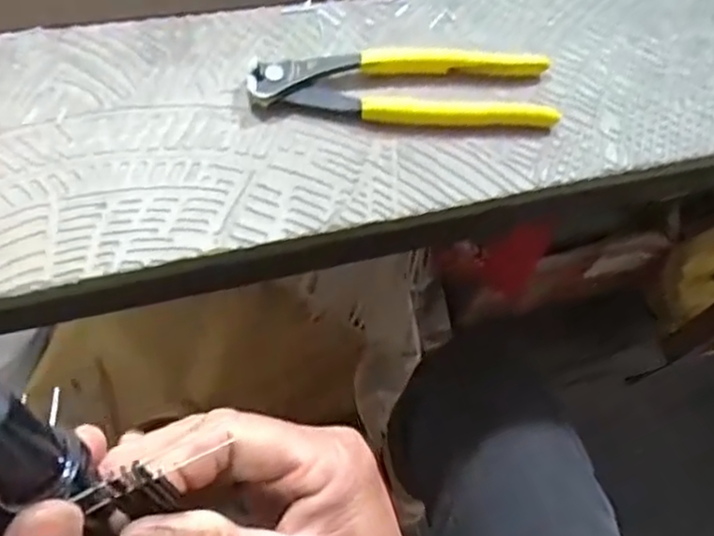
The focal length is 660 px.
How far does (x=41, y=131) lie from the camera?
0.342 m

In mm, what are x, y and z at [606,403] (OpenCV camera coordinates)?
(433, 237, 1174)

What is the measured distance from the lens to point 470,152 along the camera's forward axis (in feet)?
1.180

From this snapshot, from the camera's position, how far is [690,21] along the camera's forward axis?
426 millimetres

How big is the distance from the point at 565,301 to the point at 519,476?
26.58 inches

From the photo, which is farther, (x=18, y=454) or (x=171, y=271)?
(x=171, y=271)

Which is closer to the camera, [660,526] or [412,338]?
[412,338]

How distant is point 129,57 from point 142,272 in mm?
139

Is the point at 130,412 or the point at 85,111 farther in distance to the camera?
the point at 130,412

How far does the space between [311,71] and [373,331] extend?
654mm

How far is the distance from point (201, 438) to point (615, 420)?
3.706 ft

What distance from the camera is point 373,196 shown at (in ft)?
1.113

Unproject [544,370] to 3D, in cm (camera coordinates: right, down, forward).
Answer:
(32.6, 18.0, 117.0)

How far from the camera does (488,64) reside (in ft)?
1.230

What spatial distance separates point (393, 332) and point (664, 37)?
0.633 m

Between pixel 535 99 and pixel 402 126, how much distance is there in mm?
84

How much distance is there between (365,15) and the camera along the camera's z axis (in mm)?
403

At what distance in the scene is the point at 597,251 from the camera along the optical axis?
1052mm

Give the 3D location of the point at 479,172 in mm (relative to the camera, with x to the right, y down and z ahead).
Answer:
(65, -51, 354)

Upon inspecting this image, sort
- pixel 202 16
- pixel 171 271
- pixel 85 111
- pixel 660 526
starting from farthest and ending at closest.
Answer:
pixel 660 526 → pixel 202 16 → pixel 85 111 → pixel 171 271

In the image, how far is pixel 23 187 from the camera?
32.4 centimetres

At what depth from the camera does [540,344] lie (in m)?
1.157

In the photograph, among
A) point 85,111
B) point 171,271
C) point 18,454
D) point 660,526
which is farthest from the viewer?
point 660,526
